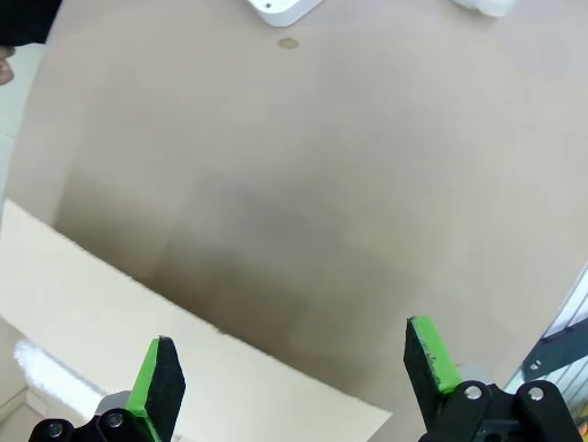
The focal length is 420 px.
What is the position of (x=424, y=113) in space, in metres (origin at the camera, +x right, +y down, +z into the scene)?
(0.112, -0.091, 0.335)

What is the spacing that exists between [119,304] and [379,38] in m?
0.297

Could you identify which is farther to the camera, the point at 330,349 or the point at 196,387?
the point at 330,349

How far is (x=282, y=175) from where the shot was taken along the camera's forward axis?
0.360m

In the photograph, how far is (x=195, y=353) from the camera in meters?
0.284

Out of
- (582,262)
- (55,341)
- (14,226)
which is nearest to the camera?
(14,226)

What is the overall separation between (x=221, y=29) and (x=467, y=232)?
28.3 cm

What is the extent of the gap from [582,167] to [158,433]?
40.0cm

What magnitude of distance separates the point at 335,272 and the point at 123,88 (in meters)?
0.263

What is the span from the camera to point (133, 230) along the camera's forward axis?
389 mm

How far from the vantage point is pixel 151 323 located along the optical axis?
282 mm

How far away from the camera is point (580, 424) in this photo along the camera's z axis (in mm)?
502

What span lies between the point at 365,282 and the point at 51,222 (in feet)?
1.097

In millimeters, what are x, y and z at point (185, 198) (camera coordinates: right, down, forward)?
(-100, -21, 375)

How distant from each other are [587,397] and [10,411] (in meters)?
0.894

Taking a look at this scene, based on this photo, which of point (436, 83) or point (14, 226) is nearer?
point (14, 226)

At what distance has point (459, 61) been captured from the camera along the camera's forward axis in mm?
320

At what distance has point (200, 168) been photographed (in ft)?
1.203

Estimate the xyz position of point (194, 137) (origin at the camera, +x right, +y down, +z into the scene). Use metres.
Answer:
(-0.089, -0.075, 0.361)

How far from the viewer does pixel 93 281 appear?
0.919ft

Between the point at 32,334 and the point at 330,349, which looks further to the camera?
the point at 330,349

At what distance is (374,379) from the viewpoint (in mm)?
399

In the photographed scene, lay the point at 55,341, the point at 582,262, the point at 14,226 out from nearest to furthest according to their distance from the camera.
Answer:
the point at 14,226, the point at 55,341, the point at 582,262
